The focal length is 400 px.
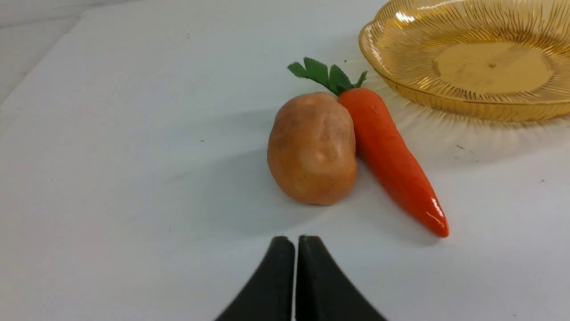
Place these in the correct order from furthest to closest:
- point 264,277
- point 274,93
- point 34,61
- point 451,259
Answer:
point 34,61 > point 274,93 > point 451,259 > point 264,277

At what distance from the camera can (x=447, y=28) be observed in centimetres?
42.5

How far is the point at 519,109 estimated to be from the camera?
11.52 inches

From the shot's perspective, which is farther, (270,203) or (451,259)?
(270,203)

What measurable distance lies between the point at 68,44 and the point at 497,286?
1.977 ft

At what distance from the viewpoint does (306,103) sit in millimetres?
273

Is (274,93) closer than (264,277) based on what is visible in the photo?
No

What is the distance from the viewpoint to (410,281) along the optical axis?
0.232m

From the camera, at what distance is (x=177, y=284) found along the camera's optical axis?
0.254 m

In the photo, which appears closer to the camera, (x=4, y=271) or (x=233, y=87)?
(x=4, y=271)

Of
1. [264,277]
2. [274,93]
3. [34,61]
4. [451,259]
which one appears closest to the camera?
[264,277]

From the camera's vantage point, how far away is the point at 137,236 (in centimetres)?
28.9

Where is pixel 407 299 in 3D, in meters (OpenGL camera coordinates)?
(0.067, -0.075, -0.224)

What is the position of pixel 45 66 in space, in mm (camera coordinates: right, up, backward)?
(-315, 129, -527)

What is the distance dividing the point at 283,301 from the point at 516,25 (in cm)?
44.0

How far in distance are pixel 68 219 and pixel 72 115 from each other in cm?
16.0

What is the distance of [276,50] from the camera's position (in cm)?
47.5

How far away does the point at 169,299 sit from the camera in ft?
0.811

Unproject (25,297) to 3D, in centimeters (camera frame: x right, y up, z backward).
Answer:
(-16.9, -8.6, -26.1)

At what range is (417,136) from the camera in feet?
1.071

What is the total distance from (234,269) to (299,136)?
0.094m

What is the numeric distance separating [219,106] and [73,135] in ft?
0.479

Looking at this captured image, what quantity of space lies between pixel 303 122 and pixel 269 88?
0.543 ft
